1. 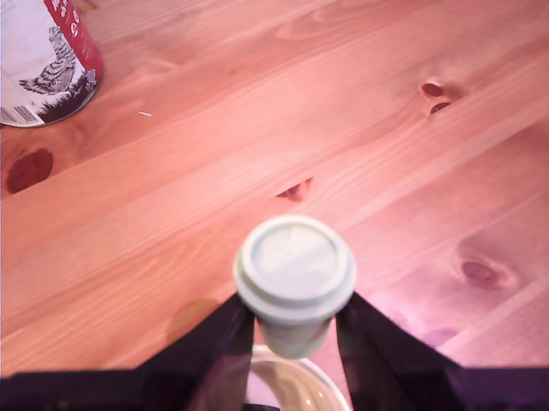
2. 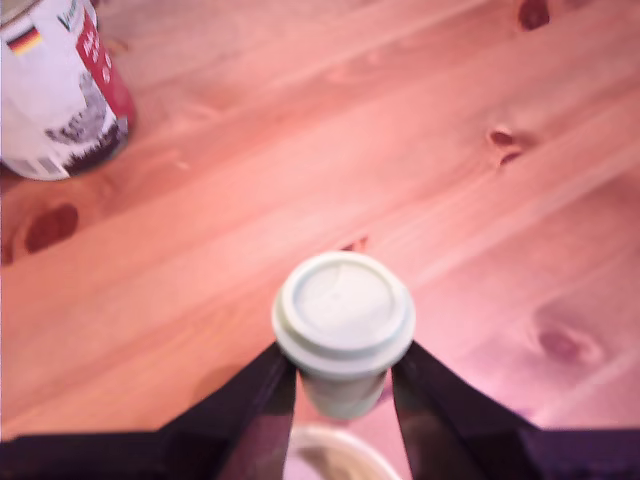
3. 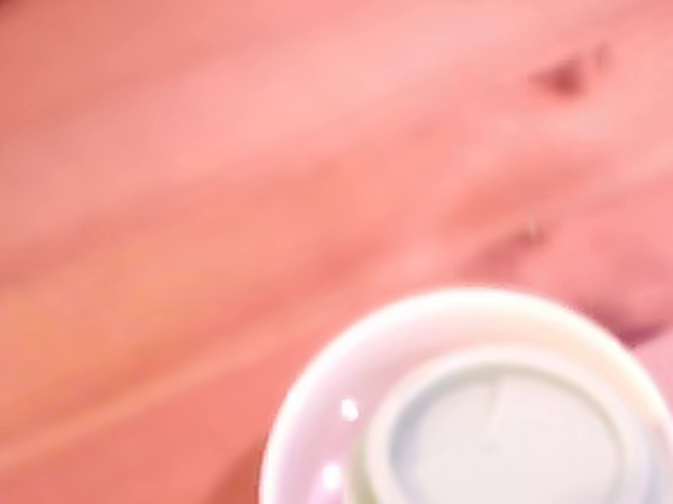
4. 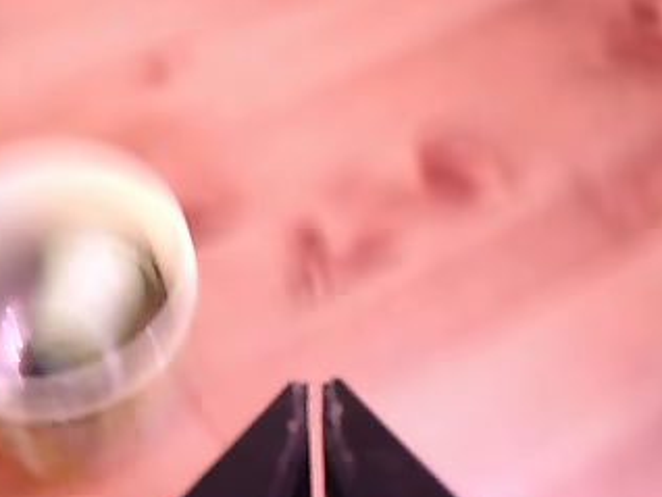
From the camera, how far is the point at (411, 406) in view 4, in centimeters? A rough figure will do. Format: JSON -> {"estimate_cm": 34}
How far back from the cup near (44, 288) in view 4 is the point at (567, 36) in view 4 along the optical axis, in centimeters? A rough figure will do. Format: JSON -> {"estimate_cm": 15}
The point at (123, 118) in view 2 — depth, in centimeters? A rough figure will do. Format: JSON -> {"estimate_cm": 32}
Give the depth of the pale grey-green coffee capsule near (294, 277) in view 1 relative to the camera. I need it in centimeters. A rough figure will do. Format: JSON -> {"estimate_cm": 10}
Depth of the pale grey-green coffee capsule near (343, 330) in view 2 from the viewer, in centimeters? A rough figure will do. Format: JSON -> {"estimate_cm": 10}
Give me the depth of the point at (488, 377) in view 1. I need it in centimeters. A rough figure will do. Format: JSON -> {"estimate_cm": 5}
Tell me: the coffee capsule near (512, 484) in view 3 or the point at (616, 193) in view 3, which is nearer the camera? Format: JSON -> {"estimate": "coffee capsule near (512, 484) in view 3"}
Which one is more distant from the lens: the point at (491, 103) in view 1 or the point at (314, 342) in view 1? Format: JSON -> {"estimate": "point at (491, 103) in view 1"}
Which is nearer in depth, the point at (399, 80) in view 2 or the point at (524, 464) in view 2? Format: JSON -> {"estimate": "point at (524, 464) in view 2"}
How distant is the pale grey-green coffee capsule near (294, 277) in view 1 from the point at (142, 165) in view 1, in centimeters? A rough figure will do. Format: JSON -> {"estimate_cm": 22}
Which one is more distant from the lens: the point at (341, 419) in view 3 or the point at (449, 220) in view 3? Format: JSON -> {"estimate": "point at (449, 220) in view 3"}
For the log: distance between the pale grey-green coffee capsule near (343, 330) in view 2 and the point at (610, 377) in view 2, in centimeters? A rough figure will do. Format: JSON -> {"estimate_cm": 23}
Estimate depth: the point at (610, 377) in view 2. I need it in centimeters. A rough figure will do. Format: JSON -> {"estimate_cm": 26}
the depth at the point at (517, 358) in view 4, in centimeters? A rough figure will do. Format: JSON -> {"estimate_cm": 35}
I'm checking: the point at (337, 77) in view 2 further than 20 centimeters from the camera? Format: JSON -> {"estimate": true}
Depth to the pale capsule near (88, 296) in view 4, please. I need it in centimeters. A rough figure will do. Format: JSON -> {"estimate_cm": 28}
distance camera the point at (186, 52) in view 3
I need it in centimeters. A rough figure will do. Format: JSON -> {"estimate_cm": 35}
